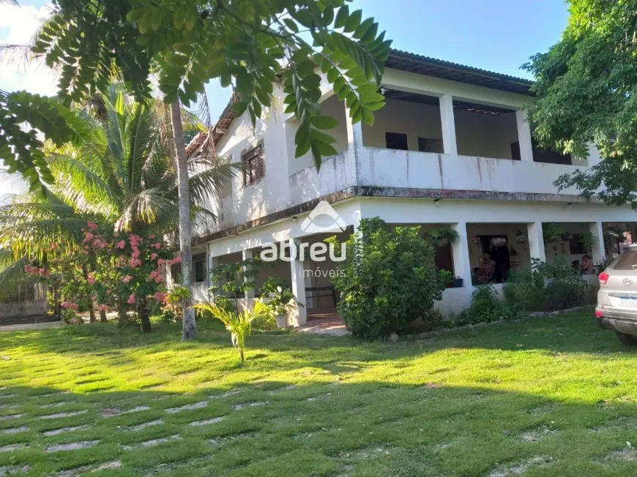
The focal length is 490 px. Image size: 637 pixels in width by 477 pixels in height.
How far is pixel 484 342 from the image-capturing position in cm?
826

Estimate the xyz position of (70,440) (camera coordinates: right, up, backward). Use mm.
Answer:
(-2223, -1809, -4402)

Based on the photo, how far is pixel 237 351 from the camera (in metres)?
8.90

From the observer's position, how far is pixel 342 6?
1.65 metres

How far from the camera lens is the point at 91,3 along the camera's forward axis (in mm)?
2396

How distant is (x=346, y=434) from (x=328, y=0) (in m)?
3.44

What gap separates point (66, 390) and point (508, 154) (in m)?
13.2

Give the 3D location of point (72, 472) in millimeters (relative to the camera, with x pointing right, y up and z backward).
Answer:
(-1814, -1727, -3625)

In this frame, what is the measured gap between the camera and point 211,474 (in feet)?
11.1

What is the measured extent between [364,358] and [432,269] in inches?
100

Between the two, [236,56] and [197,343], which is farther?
[197,343]

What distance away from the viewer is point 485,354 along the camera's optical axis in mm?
7223

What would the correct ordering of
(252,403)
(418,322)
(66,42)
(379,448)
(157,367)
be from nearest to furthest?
(66,42) → (379,448) → (252,403) → (157,367) → (418,322)

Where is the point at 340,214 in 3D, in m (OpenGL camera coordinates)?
(0.45, 0.49, -10.14)

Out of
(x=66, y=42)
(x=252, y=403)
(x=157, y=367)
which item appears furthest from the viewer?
(x=157, y=367)

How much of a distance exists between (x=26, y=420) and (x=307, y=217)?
691cm

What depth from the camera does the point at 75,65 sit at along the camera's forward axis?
8.45 ft

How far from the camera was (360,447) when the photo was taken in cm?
380

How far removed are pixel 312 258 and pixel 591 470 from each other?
345 inches

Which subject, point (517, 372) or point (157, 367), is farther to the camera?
point (157, 367)

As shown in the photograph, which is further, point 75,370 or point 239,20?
point 75,370

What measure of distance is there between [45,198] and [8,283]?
14.9 m

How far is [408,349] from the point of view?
26.6 ft
